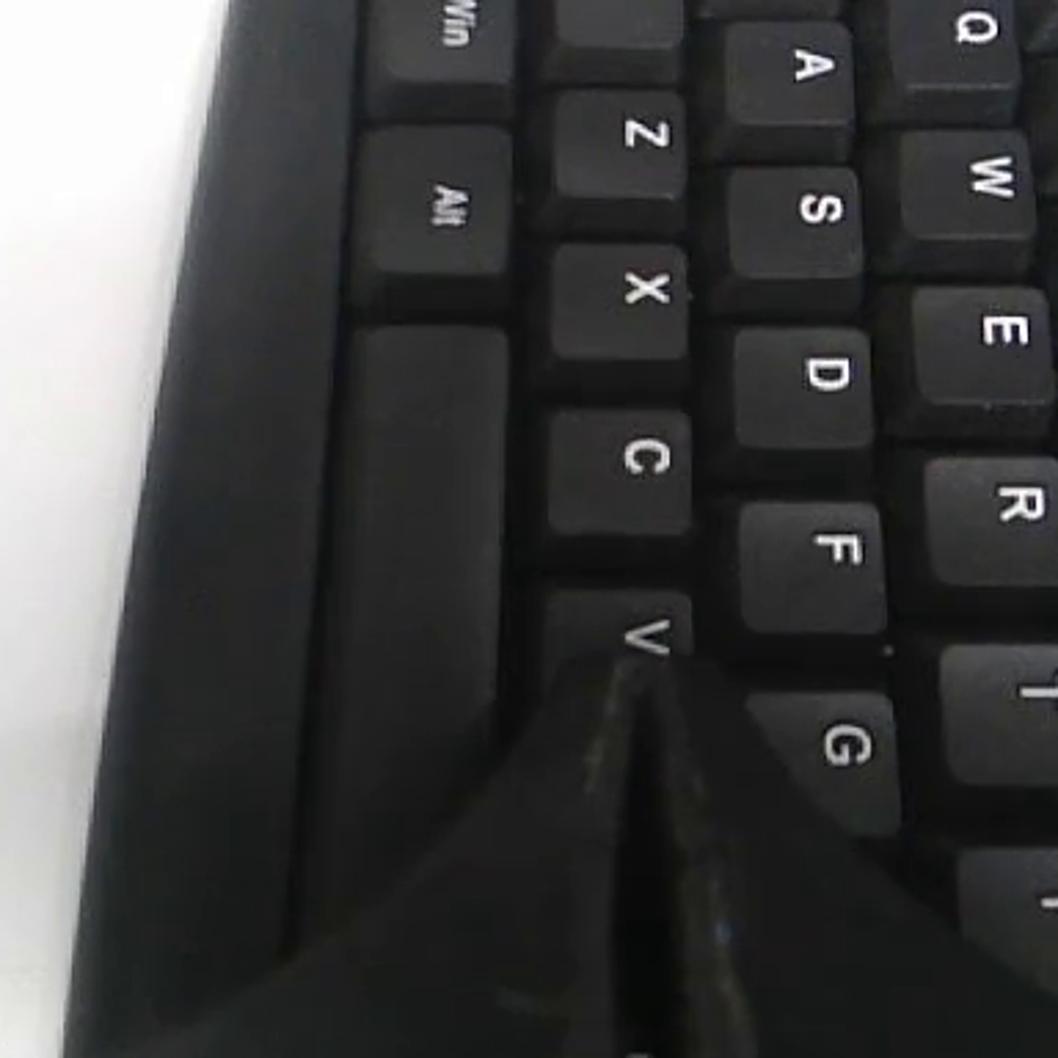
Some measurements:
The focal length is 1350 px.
- I'm curious how wide the space bar is.
- 0.7 inches
- How long is the space bar physically?
- 2.1 inches
- depth from camera for the space bar
- 5.2 inches
